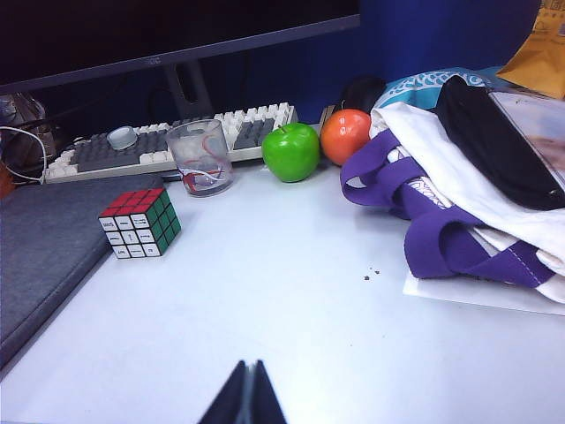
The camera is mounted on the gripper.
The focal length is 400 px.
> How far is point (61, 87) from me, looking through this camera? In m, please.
0.783
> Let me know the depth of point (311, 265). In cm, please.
38.1
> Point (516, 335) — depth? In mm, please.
271
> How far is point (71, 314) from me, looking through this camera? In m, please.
0.388
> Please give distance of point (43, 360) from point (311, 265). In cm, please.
24.4
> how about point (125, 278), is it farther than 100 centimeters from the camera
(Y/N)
N.
